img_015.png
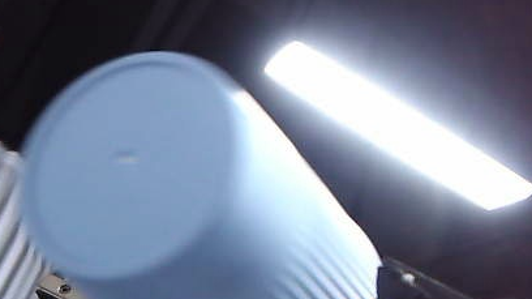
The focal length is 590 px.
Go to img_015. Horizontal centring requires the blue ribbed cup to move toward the right.
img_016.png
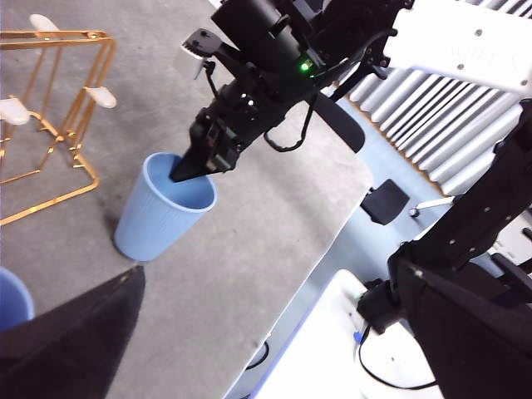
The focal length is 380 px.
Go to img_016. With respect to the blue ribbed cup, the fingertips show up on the right side of the frame.
